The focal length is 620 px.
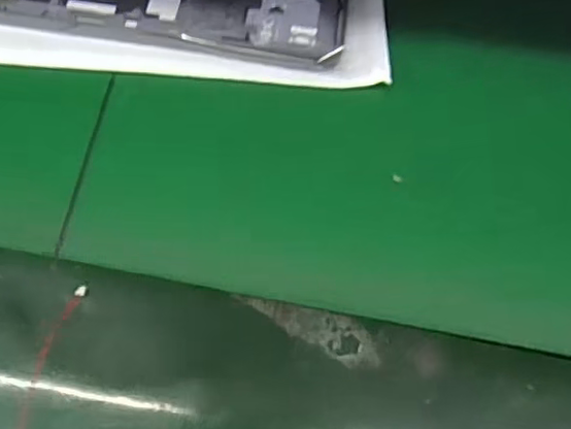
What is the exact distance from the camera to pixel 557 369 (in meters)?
0.208

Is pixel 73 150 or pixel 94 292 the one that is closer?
pixel 94 292

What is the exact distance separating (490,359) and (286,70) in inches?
5.17

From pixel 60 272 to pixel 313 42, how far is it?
144 millimetres

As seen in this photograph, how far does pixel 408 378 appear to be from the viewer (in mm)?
200

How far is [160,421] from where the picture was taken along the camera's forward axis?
18.5 cm

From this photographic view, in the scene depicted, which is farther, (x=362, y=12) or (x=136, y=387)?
(x=362, y=12)

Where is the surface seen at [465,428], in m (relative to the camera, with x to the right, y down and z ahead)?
(0.050, 0.061, 0.198)

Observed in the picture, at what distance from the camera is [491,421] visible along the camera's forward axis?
0.199m

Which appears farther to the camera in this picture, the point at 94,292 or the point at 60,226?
the point at 60,226

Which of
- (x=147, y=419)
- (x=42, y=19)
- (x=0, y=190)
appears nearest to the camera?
(x=147, y=419)

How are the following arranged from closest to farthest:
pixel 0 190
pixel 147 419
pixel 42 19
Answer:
pixel 147 419
pixel 0 190
pixel 42 19

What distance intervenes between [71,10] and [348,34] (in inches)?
4.82

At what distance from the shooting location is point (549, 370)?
0.683ft

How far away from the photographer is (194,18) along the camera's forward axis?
0.261 m

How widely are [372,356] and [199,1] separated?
0.542ft

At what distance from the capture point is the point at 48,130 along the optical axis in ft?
0.759

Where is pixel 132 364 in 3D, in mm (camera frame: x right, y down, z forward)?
(-47, 46, 188)

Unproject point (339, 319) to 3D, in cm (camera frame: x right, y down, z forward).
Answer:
(1.6, 3.3, 20.5)

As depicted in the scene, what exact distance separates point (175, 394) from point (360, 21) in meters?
0.174

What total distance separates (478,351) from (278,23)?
151 millimetres

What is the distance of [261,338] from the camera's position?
19.8cm

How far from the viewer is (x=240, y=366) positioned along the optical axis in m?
0.194
